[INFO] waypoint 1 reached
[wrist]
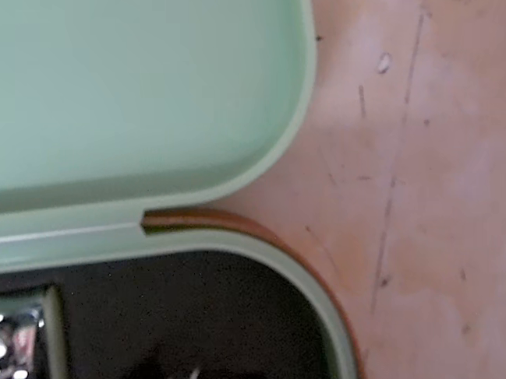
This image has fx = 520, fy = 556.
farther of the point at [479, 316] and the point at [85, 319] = point at [479, 316]
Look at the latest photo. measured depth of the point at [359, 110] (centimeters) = 11.5
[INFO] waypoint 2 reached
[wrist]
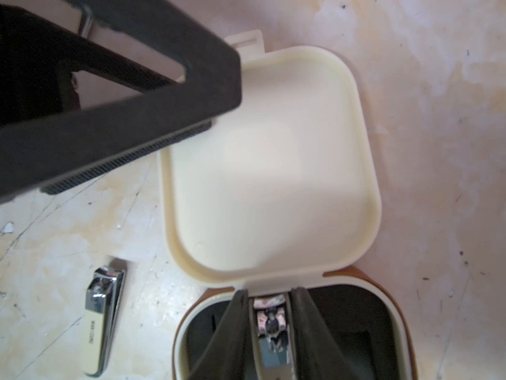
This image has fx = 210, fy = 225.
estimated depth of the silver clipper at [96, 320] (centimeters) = 12.0
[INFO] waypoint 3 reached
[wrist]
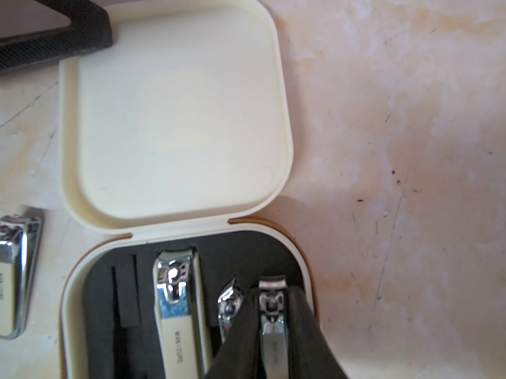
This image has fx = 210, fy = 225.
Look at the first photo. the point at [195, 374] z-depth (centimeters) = 10.2
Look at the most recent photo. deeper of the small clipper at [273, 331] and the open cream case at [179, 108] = open cream case
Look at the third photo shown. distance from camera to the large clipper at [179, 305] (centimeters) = 9.8
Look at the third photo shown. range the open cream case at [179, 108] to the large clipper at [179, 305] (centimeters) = 8.8
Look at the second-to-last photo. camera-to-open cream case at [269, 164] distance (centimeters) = 12.0
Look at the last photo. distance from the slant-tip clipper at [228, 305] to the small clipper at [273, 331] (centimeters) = 2.4
